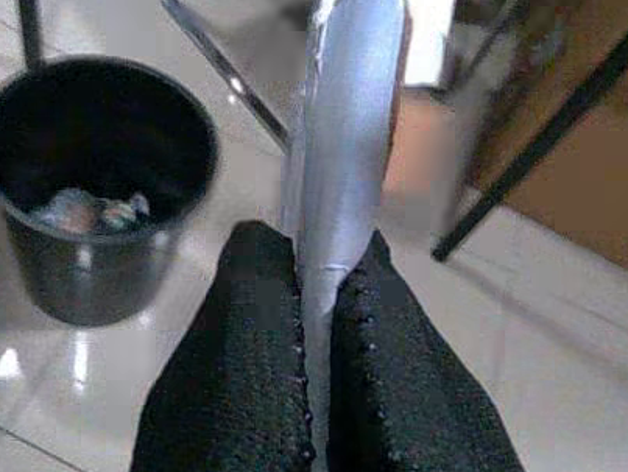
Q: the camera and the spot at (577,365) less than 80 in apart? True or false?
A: True
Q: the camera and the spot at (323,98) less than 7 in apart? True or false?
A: True
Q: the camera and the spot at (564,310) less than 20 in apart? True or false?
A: False
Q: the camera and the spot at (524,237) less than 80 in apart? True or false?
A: True
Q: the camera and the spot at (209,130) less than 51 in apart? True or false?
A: True
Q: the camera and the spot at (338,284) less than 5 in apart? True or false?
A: True
